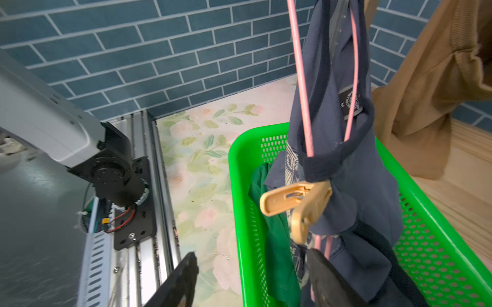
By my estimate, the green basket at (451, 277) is 0.206 m from the camera.
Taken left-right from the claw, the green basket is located 0.243 m right.
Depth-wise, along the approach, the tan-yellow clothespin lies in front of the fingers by 0.025 m.
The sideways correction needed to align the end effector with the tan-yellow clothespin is 0.022 m right.
